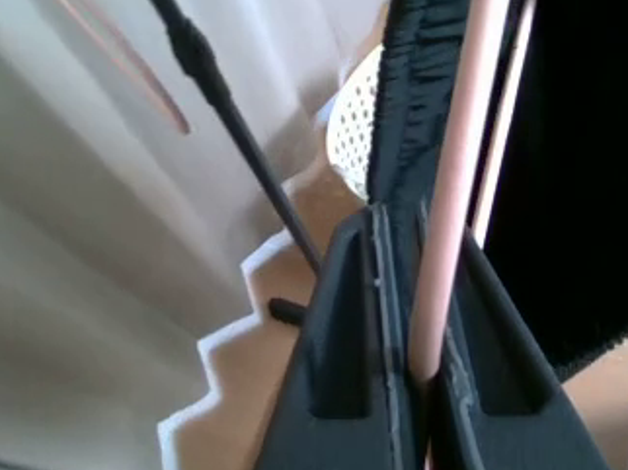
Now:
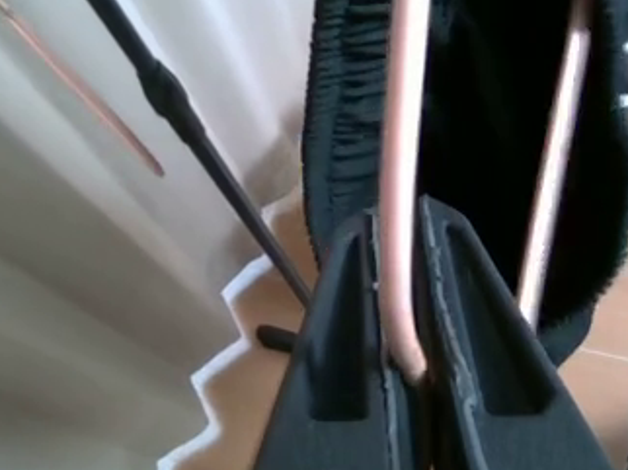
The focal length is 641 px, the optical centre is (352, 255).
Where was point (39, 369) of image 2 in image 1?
[52, 325]
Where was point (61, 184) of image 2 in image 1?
[80, 141]
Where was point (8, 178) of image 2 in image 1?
[28, 131]
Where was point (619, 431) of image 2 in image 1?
[626, 418]
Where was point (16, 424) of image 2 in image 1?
[27, 379]
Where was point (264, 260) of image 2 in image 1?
[284, 234]
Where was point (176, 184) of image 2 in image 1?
[201, 149]
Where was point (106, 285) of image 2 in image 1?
[120, 247]
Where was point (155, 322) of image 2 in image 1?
[166, 287]
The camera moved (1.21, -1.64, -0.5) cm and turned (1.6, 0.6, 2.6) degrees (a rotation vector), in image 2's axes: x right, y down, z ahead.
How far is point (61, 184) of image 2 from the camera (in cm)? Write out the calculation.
In image 1: (80, 141)
Lens distortion: small
Corrected for the turn = (80, 141) rotated by (-1.6, -0.6, -2.6) degrees = (69, 171)
Disparity in y = 171 − 184 = -13 px
Pixels from centre = 171 − 255 = -84 px
Depth = (focal length × move down − pixels from centre × move ahead) ÷ disparity = (641 × (-1.64) − (-84) × (-0.5)) ÷ (-13) = (-1051.24 − 42) ÷ (-13) = -1093.24 ÷ (-13) = 84.1 cm
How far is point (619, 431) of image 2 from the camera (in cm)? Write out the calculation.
In image 1: (626, 418)
Lens distortion: small
Corrected for the turn = (626, 418) rotated by (-1.6, -0.6, -2.6) degrees = (628, 424)
Disparity in x = 628 − 619 = 9 px, too small to triangulate
Estimated depth ≈ 113.9 cm
